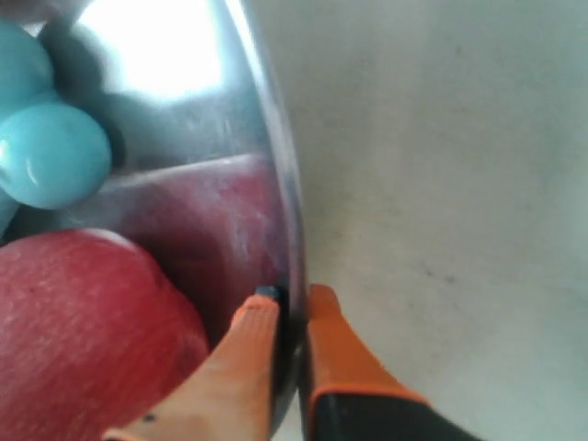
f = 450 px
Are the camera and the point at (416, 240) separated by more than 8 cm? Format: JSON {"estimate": true}
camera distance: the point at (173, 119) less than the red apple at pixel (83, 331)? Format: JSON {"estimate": false}
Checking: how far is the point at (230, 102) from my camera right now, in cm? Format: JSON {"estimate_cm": 11.4}
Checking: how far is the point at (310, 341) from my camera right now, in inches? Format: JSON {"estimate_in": 3.5}
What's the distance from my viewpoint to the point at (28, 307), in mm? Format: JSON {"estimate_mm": 103}
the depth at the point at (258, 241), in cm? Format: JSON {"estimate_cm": 11.9}
